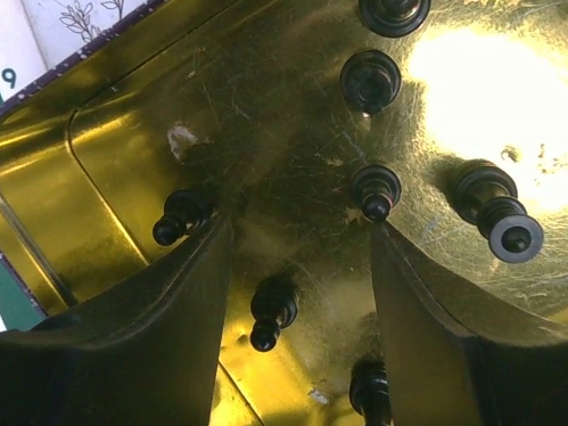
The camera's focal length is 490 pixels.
The small black pawn at [276, 297] is roughly fifteen millimetres across.
Looking through the camera, the small black pawn at [276, 297] is about one hundred sixty-three millimetres away.
